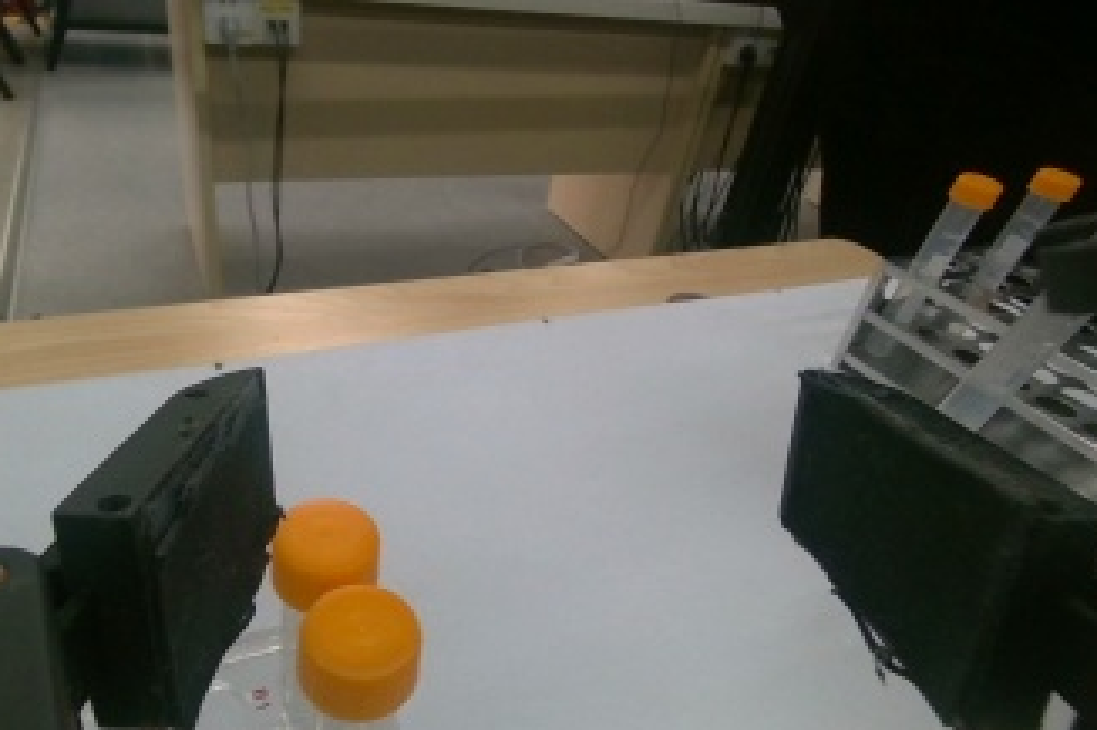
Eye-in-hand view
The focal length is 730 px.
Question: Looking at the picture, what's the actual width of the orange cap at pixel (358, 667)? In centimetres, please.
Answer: 1.9 cm

